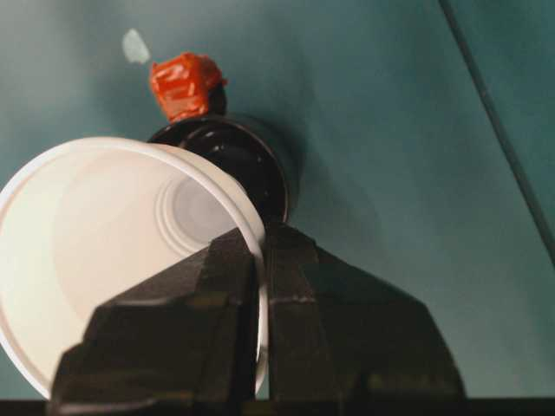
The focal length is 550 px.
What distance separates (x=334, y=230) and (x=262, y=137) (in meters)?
0.083

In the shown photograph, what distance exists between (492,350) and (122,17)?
273mm

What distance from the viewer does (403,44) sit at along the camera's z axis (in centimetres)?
27.2

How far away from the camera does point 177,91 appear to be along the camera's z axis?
0.740 feet

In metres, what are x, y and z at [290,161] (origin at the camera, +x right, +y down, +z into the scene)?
(0.001, -0.036, 0.275)

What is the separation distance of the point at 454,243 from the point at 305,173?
0.089 m

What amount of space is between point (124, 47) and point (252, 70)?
0.232 feet

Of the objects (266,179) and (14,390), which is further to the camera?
(14,390)

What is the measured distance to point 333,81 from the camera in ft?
0.918

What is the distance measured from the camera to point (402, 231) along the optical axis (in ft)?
0.966

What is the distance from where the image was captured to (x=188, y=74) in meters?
0.223

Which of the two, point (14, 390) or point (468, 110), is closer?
point (468, 110)

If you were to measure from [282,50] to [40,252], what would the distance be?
0.178 metres

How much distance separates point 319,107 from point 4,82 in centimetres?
17.5

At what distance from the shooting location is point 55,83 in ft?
0.967

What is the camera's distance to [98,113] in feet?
0.976

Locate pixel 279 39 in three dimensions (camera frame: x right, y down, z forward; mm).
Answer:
(-5, -100, 278)

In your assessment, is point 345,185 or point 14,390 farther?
point 14,390

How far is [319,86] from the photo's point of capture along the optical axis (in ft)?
0.922

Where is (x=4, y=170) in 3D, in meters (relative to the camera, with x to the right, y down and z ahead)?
(-0.164, -0.037, 0.310)

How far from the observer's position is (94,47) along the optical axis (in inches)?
11.37
